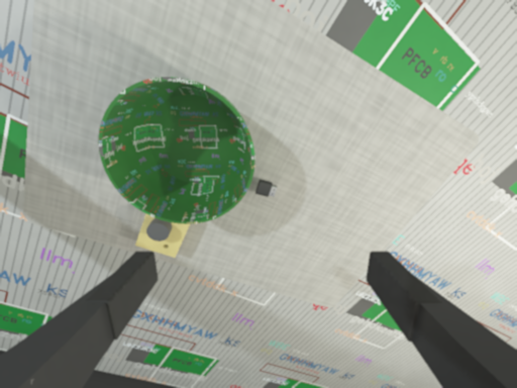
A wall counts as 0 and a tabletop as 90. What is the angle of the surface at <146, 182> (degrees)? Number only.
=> 11
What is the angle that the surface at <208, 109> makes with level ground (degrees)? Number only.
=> 0
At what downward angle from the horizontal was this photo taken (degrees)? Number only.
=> 63
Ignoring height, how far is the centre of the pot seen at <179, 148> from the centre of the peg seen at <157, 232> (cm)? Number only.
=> 12.3
